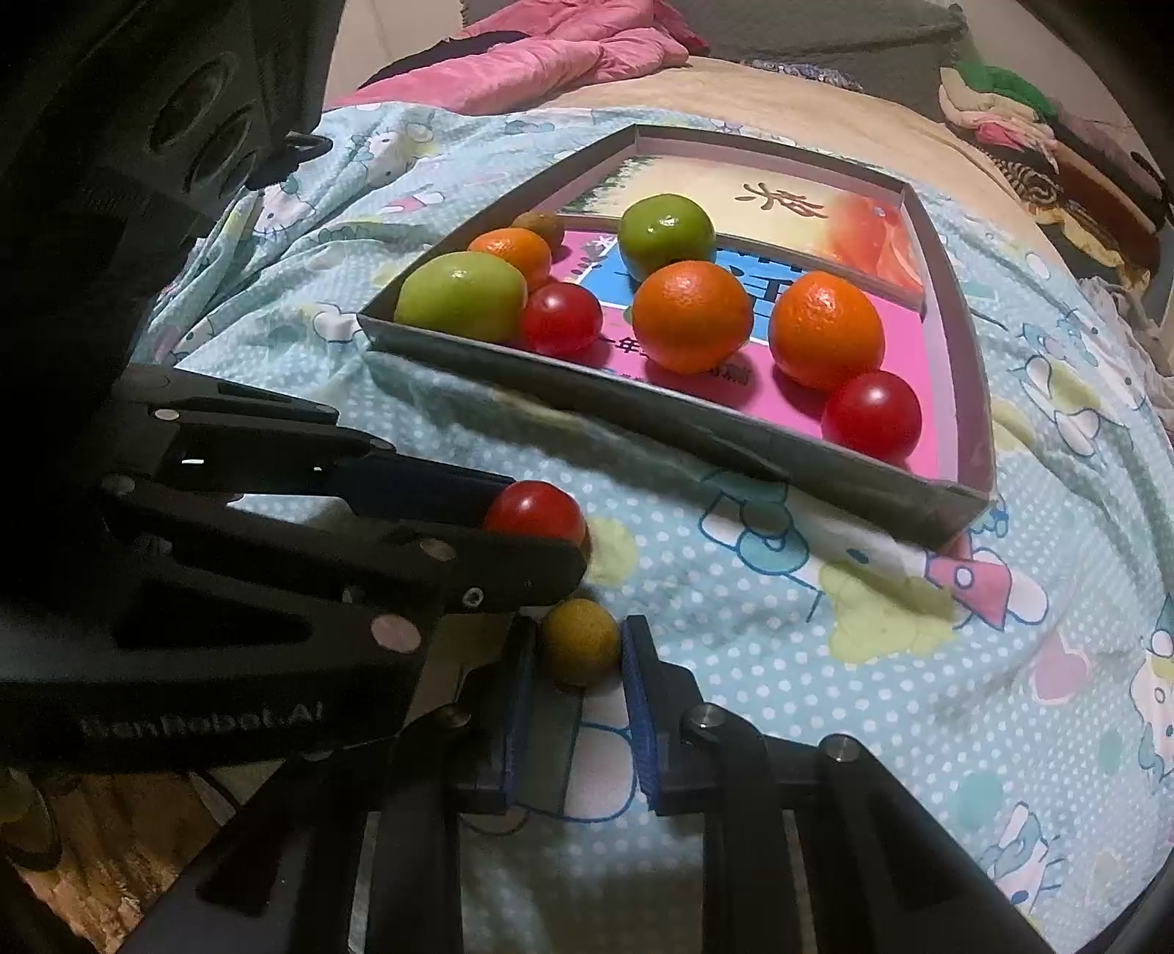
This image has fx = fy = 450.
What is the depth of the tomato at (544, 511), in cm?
12.6
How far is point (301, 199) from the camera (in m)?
0.266
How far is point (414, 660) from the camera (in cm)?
5.4
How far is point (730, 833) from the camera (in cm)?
4.8
